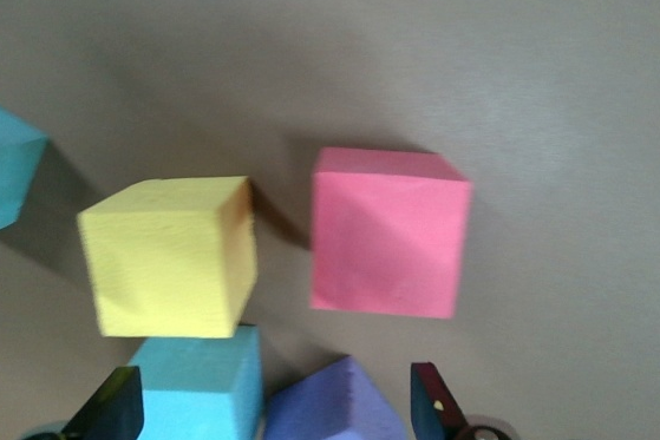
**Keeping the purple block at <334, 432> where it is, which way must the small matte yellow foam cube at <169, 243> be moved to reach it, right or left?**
right

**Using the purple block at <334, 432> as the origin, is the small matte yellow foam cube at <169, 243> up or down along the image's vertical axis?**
up

